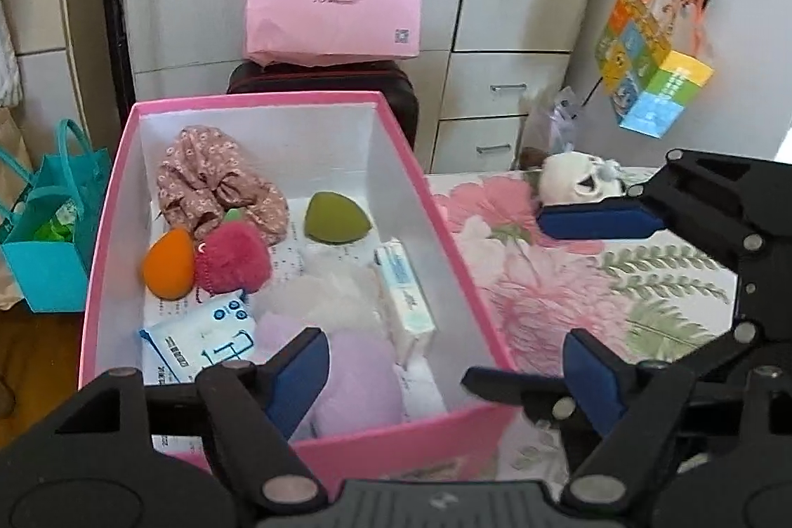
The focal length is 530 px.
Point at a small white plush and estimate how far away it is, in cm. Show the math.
Pixel: (576, 180)
Opposite edges: (538, 180), (621, 174)
Span in the image = √((621 − 538)² + (180 − 174)²) = 83 px
Real span ≈ 7.9 cm
Depth = focal length × real span ÷ span in the image = 530 × 7.9 ÷ 83 = 50.4 cm
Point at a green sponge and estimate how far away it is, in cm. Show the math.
Pixel: (337, 218)
Opposite edges: (306, 210), (368, 231)
Span in the image = √((368 − 306)² + (231 − 210)²) = 65 px
Real span ≈ 5.4 cm
Depth = focal length × real span ÷ span in the image = 530 × 5.4 ÷ 65 = 44.0 cm
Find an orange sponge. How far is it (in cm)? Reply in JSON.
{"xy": [168, 264], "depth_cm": 32.9}
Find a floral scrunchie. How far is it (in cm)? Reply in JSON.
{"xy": [210, 183], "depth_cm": 37.6}
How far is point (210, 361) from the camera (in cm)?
29.5
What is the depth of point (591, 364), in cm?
12.3
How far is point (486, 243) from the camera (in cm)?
46.5
